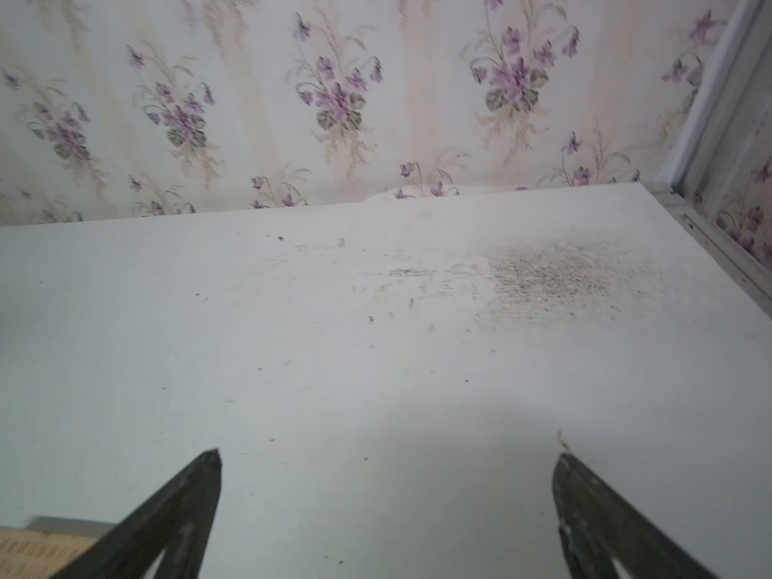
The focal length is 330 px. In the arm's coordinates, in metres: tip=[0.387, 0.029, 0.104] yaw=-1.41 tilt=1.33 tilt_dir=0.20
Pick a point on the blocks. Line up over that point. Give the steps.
Blocks: pixel (30, 551)
Where the gripper would land: (410, 573)
Error right in the image ≈ -0.219 m
Error up in the image ≈ 0.010 m
Image right, in the arm's axes = (cos(yaw), sin(yaw)) = (cos(-1.41), sin(-1.41)) = (0.160, -0.987)
Image up, in the arm's axes = (-sin(yaw), cos(yaw)) = (0.987, 0.160)
Move = error right × image right + error up × image up = -0.219 × (0.160, -0.987) + 0.010 × (0.987, 0.160) = (-0.025, 0.218) m
Goal = tip + move = (0.387, 0.029) + (-0.025, 0.218) = (0.362, 0.247) m
Distance to move = √((-0.025)² + 0.218²) = 0.219 m
Lined up before moving (within 0.02 m)? 0.219 ≥ 0.02, so no
